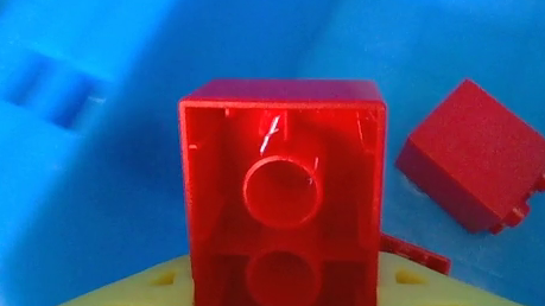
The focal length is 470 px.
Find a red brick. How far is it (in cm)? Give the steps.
Location: (284, 209)
Endpoints: (189, 233), (379, 233)
Span in the image = 379 - 189 = 190 px
Real span ≈ 3.0 cm
Distance = focal length * real span / span in the image = 470 * 3.0 / 190 = 7.4 cm
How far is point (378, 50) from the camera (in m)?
0.20
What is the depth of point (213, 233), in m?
0.08
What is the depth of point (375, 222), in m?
0.07
